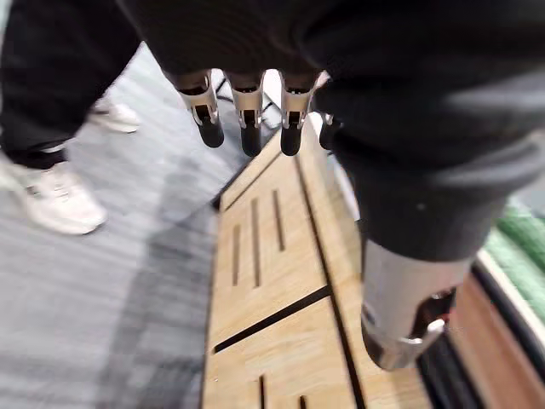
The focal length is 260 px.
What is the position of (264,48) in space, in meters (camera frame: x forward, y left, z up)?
(0.081, 0.005, 0.051)

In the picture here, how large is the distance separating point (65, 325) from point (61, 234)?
0.693 ft

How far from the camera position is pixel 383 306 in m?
0.089

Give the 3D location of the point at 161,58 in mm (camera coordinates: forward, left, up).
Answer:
(98, 45, 58)

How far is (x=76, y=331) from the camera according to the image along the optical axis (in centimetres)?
56.3

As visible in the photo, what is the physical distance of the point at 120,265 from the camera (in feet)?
2.242

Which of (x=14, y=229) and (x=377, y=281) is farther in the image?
(x=14, y=229)

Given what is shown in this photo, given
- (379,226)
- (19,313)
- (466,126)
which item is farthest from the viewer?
(19,313)

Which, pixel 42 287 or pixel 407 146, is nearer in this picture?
pixel 407 146

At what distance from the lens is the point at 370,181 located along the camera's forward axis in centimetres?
7.0

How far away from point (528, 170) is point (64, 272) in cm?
78.6

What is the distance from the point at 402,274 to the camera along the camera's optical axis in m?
0.081

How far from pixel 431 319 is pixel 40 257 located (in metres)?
0.769

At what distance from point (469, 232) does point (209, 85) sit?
12.8cm

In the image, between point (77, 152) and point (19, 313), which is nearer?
point (19, 313)

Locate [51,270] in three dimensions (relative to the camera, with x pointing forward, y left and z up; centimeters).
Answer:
(58.3, 51.5, -13.2)

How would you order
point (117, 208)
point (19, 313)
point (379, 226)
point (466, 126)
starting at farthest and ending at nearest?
point (117, 208), point (19, 313), point (379, 226), point (466, 126)

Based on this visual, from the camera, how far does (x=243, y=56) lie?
0.290 feet

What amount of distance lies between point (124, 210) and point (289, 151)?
0.732 m

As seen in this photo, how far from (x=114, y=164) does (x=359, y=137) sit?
3.031 ft

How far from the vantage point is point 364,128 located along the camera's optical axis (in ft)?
0.213

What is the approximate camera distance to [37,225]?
1.973ft

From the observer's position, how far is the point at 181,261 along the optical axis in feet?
2.585
